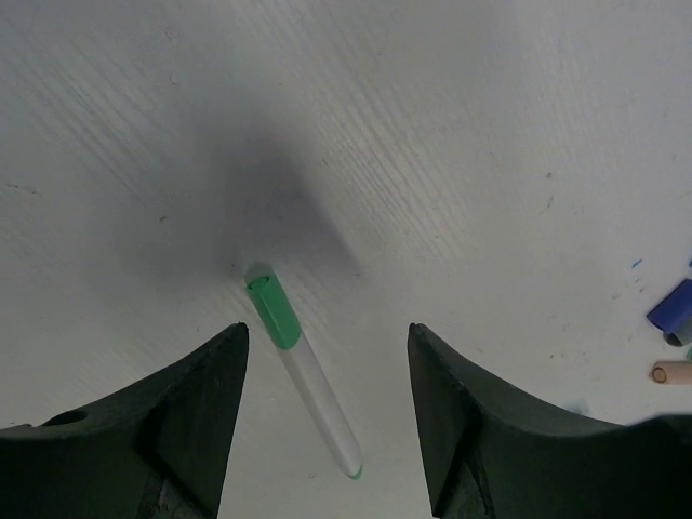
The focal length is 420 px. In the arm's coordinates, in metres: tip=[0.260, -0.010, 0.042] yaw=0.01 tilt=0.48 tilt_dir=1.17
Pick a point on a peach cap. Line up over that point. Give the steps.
Peach cap: pixel (670, 373)
Spot straight below the gripper: (315, 289)
Error right in the picture: about 0.205 m
Error up in the picture: about -0.072 m
Picture right, in the arm's axes = (cos(yaw), sin(yaw)) = (cos(0.01), sin(0.01)) = (1.000, 0.010)
Picture up, in the arm's axes = (-sin(yaw), cos(yaw)) = (-0.010, 1.000)
Move = error right * picture right + error up * picture up = 0.205 * (1.000, 0.010) + (-0.072) * (-0.010, 1.000) = (0.206, -0.070) m
Goal = tip + move = (0.260, -0.010) + (0.206, -0.070) = (0.466, -0.080) m
Distance to move = sqrt(0.206^2 + (-0.070)^2) = 0.218 m
Lined up before the move (within 0.02 m)? 0.218 >= 0.02, so no
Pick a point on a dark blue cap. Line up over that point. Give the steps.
Dark blue cap: pixel (673, 308)
Spot straight below the gripper: (315, 289)
Error right in the picture: about 0.191 m
Error up in the picture: about -0.028 m
Picture right, in the arm's axes = (cos(yaw), sin(yaw)) = (cos(0.01), sin(0.01)) = (1.000, 0.010)
Picture up, in the arm's axes = (-sin(yaw), cos(yaw)) = (-0.010, 1.000)
Move = error right * picture right + error up * picture up = 0.191 * (1.000, 0.010) + (-0.028) * (-0.010, 1.000) = (0.191, -0.026) m
Goal = tip + move = (0.260, -0.010) + (0.191, -0.026) = (0.451, -0.036) m
Distance to move = sqrt(0.191^2 + (-0.026)^2) = 0.193 m
Lined up before the move (within 0.02 m)? 0.193 >= 0.02, so no
